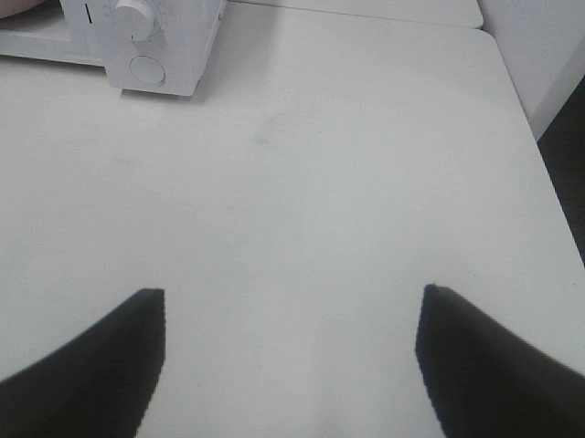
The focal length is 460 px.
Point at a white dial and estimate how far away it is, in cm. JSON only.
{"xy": [134, 15], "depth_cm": 42.0}
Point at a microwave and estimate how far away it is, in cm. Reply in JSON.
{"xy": [151, 45], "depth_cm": 46.1}
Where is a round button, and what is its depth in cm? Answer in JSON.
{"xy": [147, 68], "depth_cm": 48.3}
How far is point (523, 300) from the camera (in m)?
0.399
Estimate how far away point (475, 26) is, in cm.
68.7
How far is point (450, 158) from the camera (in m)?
0.504
